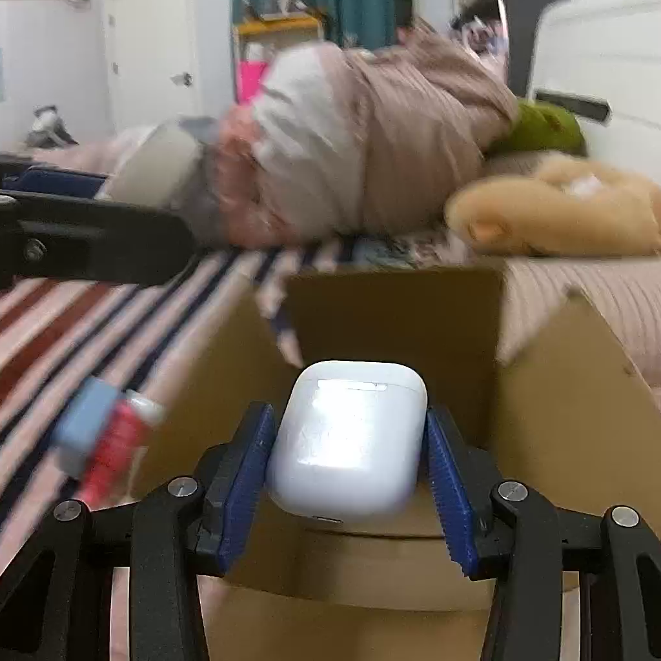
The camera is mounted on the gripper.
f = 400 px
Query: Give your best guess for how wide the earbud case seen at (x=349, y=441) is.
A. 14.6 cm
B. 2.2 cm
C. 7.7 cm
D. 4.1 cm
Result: D
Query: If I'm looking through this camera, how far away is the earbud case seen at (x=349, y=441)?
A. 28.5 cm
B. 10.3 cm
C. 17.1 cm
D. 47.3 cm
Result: B
